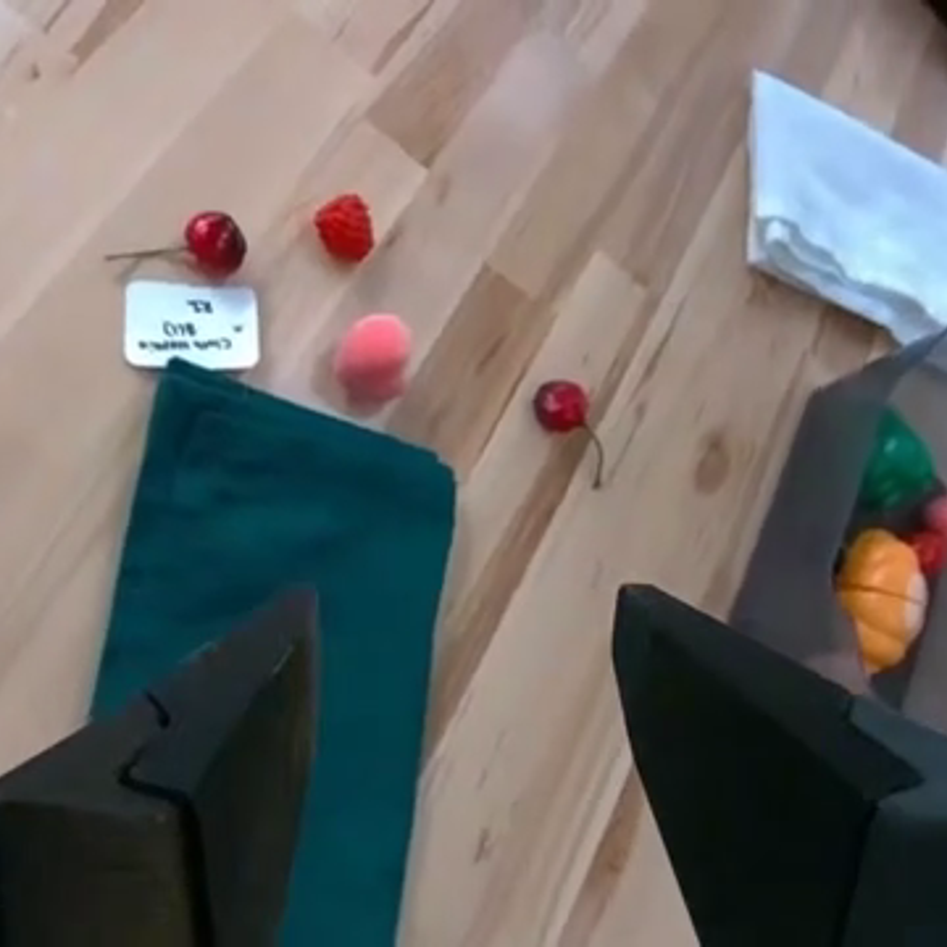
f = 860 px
Lengthwise, the white tag seen at (193, 324) comes in at around 51 mm.
